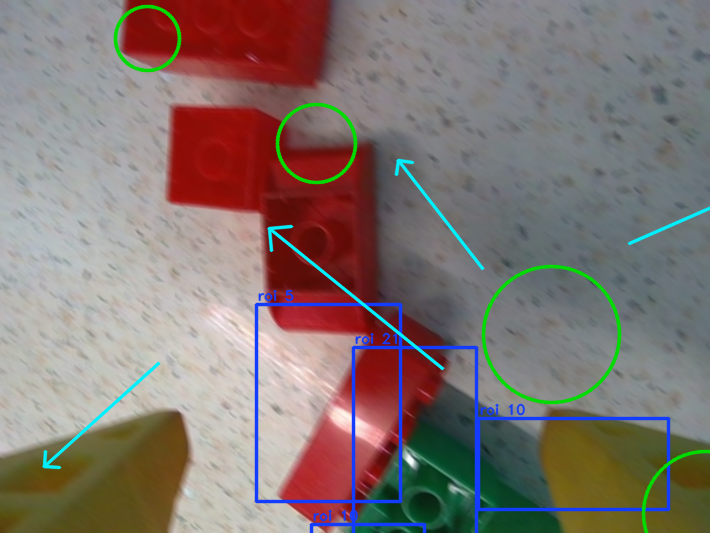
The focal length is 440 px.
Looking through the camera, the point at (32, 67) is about 18.5 cm away.
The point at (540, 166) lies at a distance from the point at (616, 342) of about 5.8 cm.
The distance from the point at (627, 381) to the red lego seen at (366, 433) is 8.1 cm.
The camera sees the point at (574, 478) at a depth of 8.1 cm.
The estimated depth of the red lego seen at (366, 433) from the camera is 12.4 cm.
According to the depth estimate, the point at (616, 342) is 13.0 cm from the camera.
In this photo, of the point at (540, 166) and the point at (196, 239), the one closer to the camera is the point at (540, 166).
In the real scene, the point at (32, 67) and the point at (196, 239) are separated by 10.9 cm, point to point.
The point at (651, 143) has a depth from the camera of 12.2 cm.
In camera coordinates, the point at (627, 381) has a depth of 13.0 cm.
